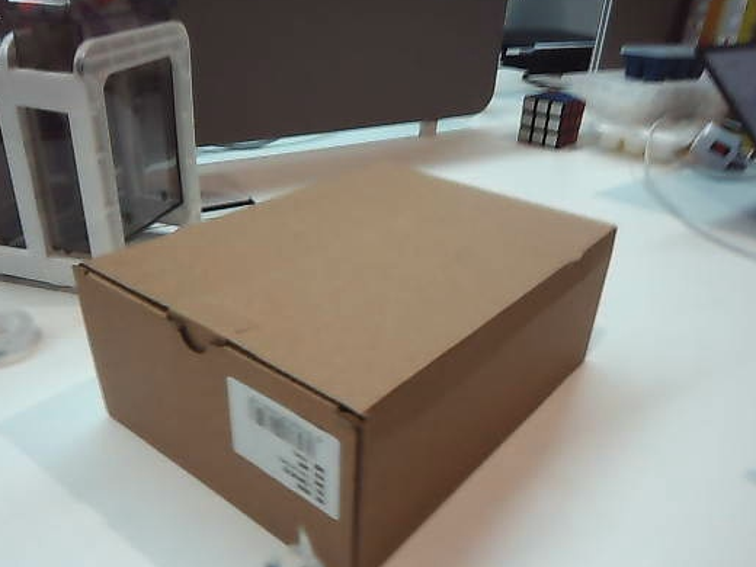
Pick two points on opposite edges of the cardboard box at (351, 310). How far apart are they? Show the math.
True size ≈ 18.6 cm
Edge pixels: (250, 209), (491, 449)
Size in pixels = √((491 - 250)² + (449 - 209)²) = 340 px
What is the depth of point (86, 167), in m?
0.41
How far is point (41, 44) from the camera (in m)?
0.40
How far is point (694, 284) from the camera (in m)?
0.53
